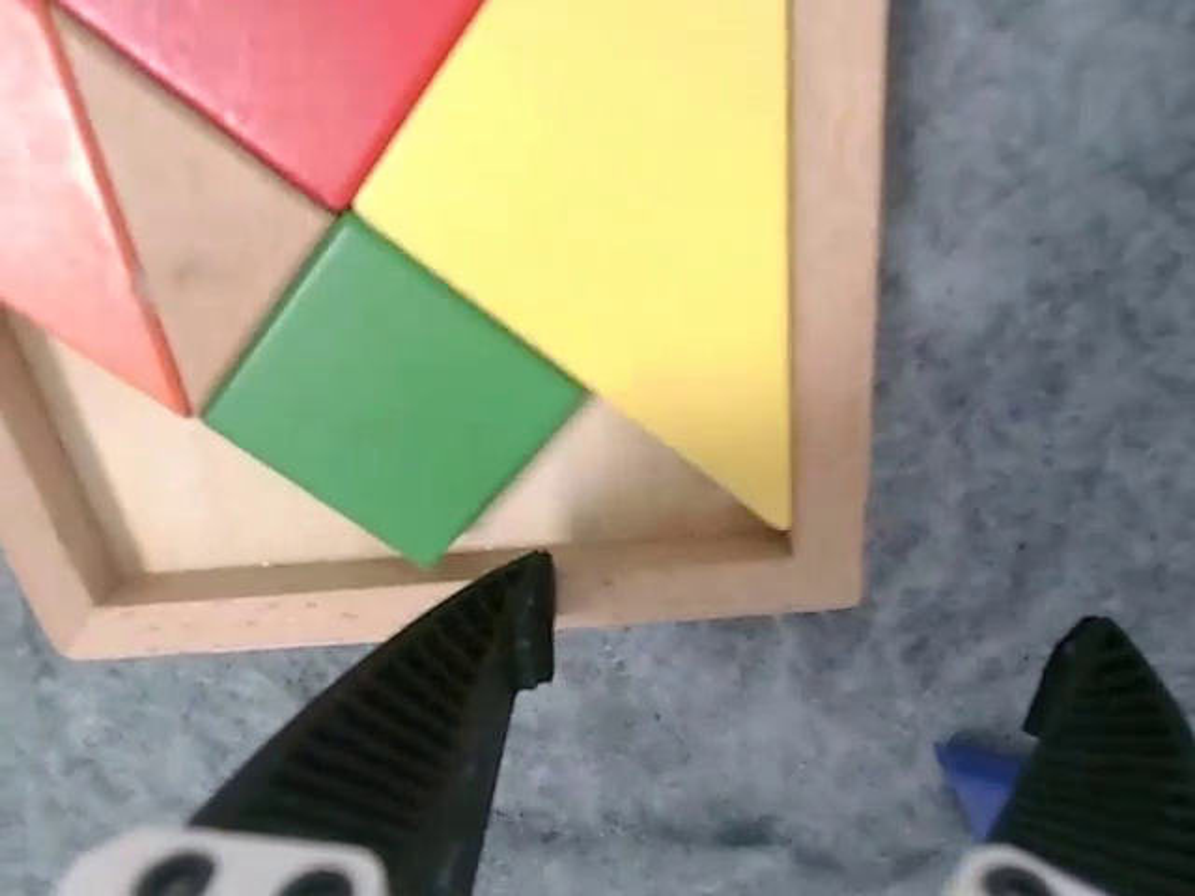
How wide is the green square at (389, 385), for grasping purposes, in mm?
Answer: That'd be about 37 mm.
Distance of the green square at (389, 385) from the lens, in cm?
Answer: Depth: 11.1 cm.
